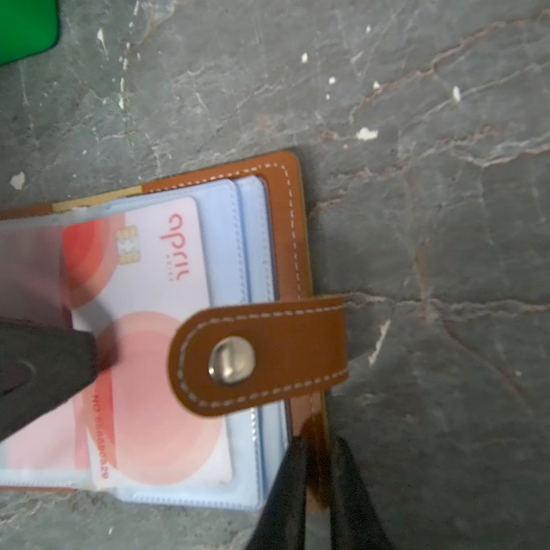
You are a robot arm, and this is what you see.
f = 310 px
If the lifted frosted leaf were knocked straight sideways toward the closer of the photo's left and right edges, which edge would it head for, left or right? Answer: left
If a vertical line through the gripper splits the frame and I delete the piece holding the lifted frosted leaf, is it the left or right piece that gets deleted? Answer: left
